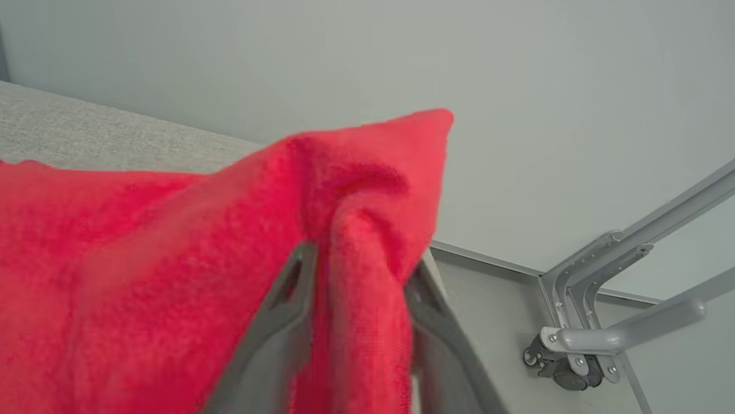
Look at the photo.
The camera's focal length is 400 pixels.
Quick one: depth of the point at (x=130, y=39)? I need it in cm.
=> 42.8 cm
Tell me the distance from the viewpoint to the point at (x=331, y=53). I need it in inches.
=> 18.3 in
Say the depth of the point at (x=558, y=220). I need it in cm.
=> 72.6 cm
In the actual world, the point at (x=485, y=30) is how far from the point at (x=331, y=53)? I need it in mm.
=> 177 mm
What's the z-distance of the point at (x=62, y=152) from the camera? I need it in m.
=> 0.192 m
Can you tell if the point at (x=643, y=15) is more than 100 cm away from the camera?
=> no
